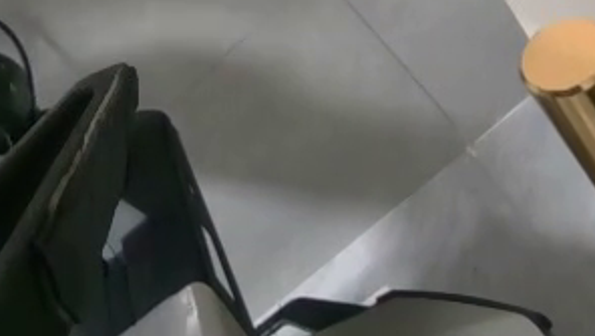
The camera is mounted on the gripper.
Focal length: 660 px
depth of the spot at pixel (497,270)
32 inches
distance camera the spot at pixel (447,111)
32 inches
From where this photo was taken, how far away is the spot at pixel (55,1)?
24 inches
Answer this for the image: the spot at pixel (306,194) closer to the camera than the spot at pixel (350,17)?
nope
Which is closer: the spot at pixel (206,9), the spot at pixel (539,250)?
the spot at pixel (206,9)
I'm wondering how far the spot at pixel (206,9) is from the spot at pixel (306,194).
12 inches
